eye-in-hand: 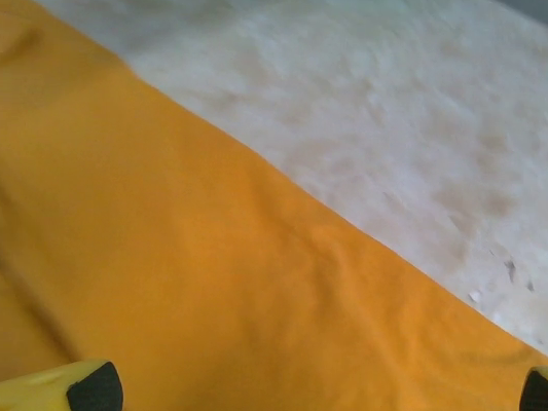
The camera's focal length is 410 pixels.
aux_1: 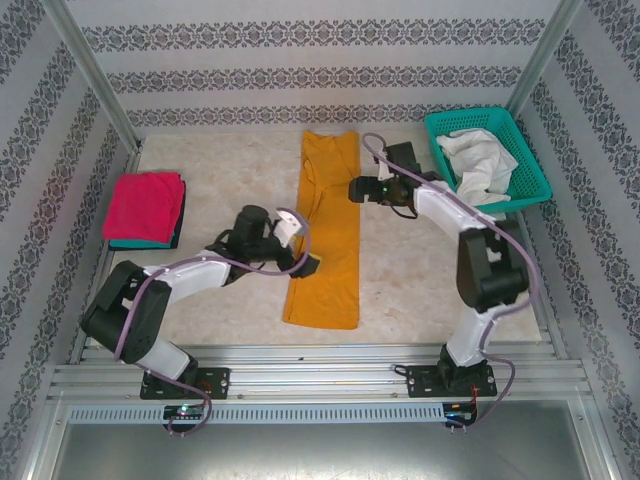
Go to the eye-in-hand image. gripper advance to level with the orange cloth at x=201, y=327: 8.3 cm
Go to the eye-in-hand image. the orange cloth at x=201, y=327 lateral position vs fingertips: left 5.6 cm
